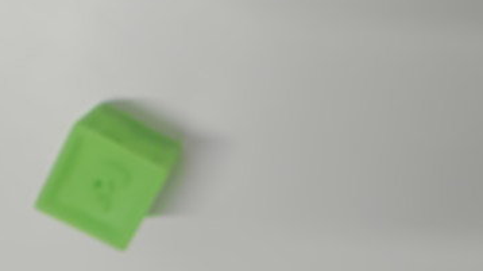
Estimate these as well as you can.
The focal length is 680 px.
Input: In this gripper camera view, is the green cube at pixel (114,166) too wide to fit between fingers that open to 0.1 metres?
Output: No
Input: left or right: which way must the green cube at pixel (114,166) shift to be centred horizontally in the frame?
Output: right
